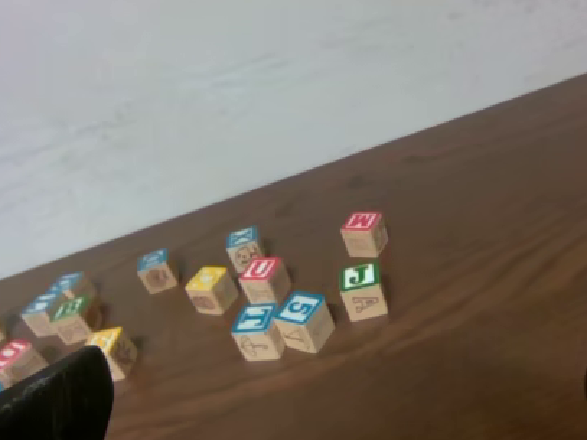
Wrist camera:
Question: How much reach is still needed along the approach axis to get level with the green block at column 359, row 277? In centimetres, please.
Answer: 23.1

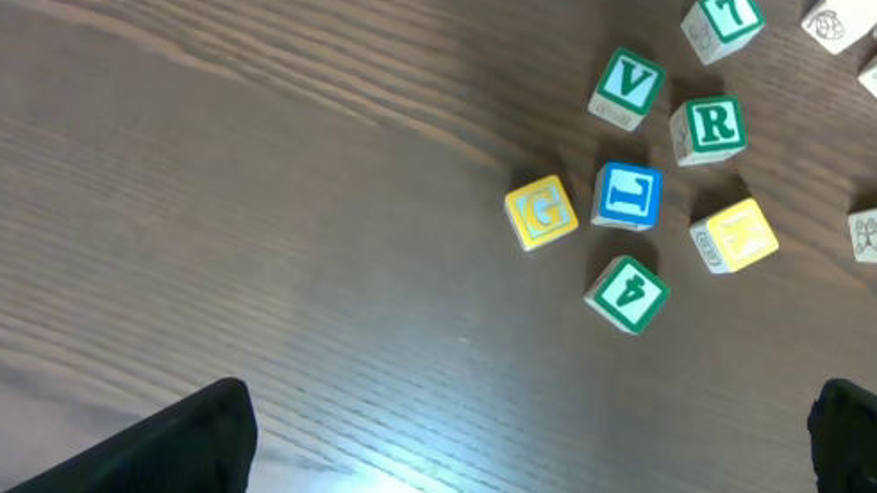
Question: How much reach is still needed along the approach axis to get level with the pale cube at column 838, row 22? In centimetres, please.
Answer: 27.6

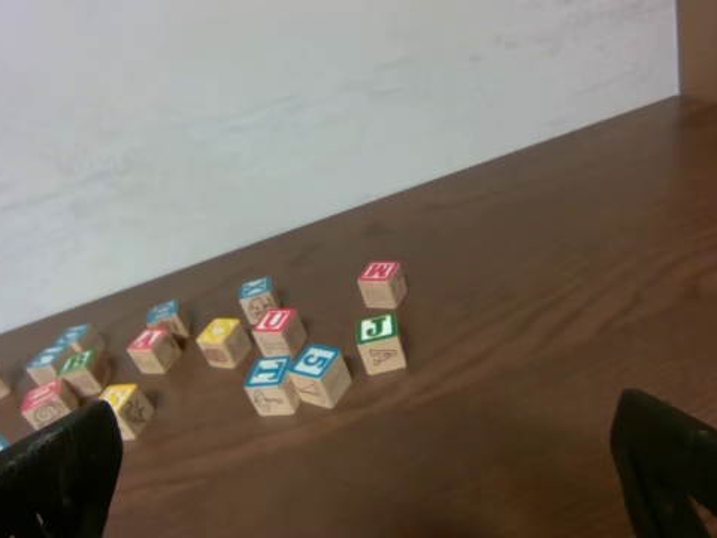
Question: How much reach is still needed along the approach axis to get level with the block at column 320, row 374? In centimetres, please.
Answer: 19.6

